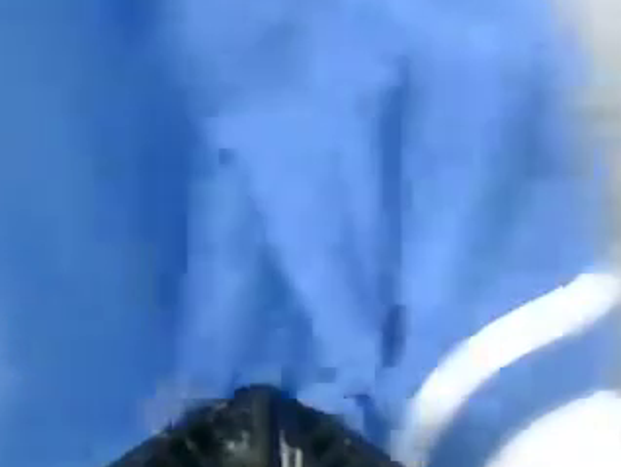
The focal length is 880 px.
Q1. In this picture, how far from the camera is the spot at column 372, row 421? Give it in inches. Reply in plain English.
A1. Close to 5.3 inches.

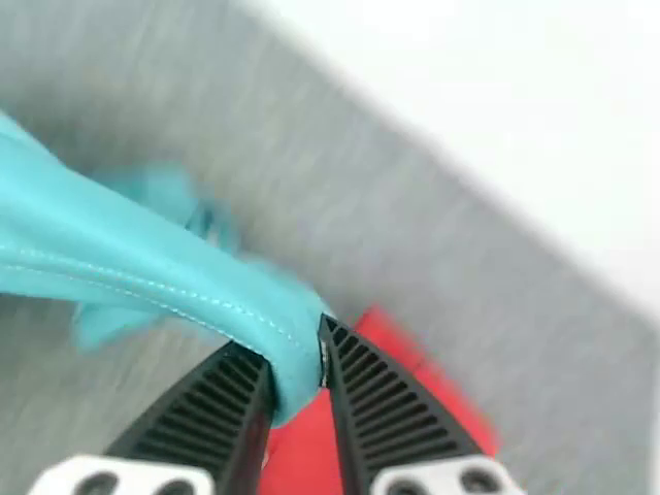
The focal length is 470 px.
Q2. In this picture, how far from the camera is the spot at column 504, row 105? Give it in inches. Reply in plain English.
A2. Close to 18.2 inches.

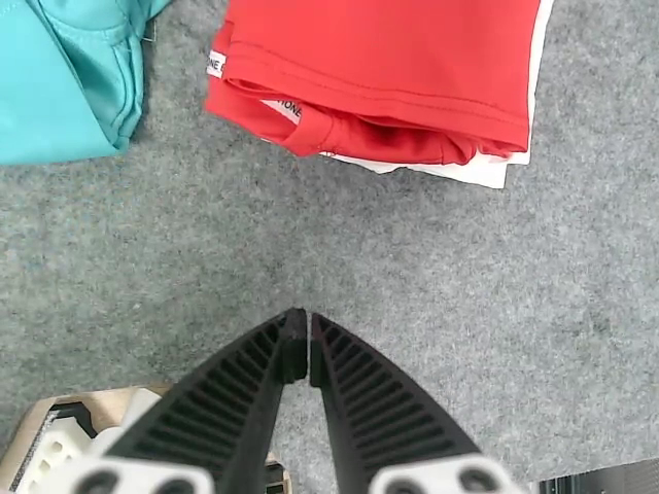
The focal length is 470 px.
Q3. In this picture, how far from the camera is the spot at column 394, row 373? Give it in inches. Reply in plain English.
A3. Close to 4.0 inches.

